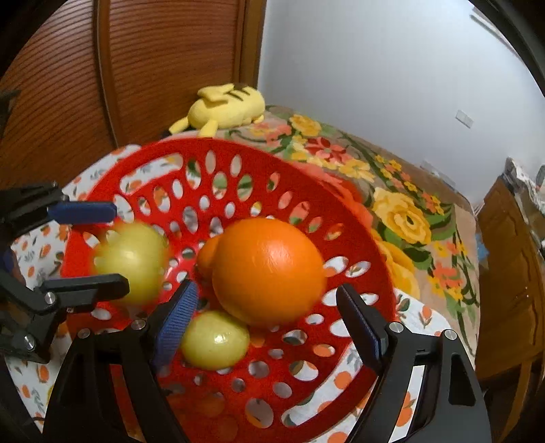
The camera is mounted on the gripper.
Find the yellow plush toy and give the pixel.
<228, 106>
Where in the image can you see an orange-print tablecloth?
<341, 378>
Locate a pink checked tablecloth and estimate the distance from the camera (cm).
Not found.
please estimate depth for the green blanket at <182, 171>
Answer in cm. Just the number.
Not found.
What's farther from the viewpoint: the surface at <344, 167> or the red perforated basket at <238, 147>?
surface at <344, 167>
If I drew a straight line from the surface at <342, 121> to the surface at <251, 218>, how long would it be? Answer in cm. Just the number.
196.7
